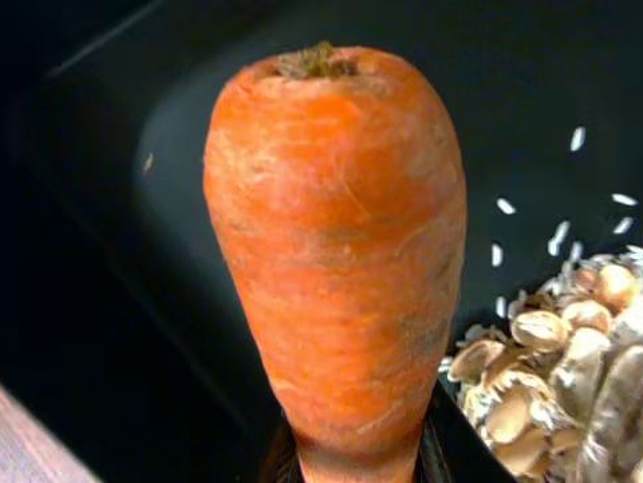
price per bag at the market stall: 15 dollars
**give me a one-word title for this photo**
carrot

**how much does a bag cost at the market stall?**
15 dollars

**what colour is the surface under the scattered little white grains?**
black

**Depth check: is pixel (496, 164) in front of the orange carrot near (334, 242) from the camera's point of view? (yes/no)**
No

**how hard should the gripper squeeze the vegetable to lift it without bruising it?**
firmly but gently

